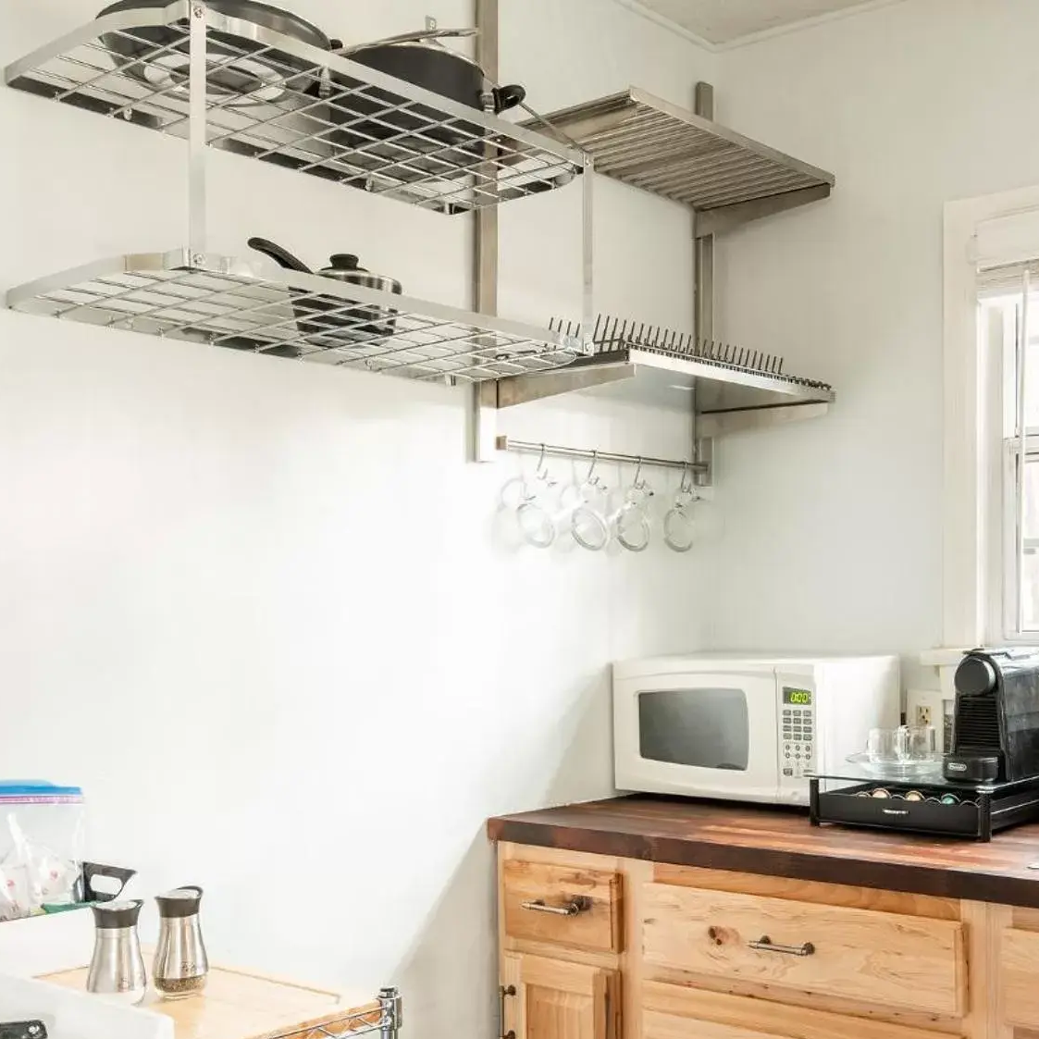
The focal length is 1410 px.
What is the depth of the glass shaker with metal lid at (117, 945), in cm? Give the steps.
Edge pixels: (130, 900), (130, 1003)
Actual size ~ 12.4 cm
Size in pixels = 1003 - 900 = 103 px
Distance from the camera = focal length * actual size / size in pixels = 1410 * 12.4 / 103 = 169.7 cm
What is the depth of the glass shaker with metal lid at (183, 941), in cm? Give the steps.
Edge pixels: (182, 887), (181, 996)
Actual size ~ 13.6 cm
Size in pixels = sqrt((182 - 181)**2 + (996 - 887)**2) = 109 px
Distance from the camera = focal length * actual size / size in pixels = 1410 * 13.6 / 109 = 175.9 cm
